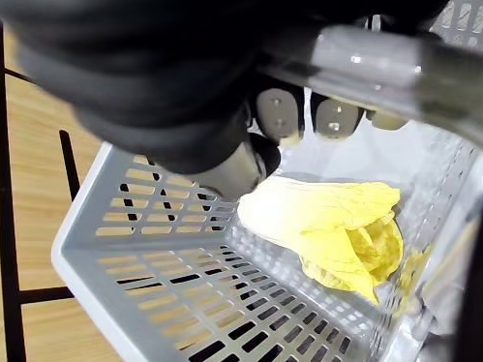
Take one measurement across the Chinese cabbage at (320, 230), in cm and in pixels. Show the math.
Real size ≈ 10.6 cm
Edge pixels: (305, 273), (339, 182)
Apparent size = √((339 − 305)² + (273 − 182)²) = 97 px
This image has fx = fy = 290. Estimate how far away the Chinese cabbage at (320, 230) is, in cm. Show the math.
Depth = focal length × real size ÷ apparent size = 290 × 10.6 ÷ 97 = 31.7 cm
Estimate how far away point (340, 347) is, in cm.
27.1
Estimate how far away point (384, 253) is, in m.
0.287
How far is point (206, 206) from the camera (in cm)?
32.9
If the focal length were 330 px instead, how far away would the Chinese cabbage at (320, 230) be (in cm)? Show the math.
Depth = focal length × real size ÷ apparent size = 330 × 10.6 ÷ 97 = 36.1 cm
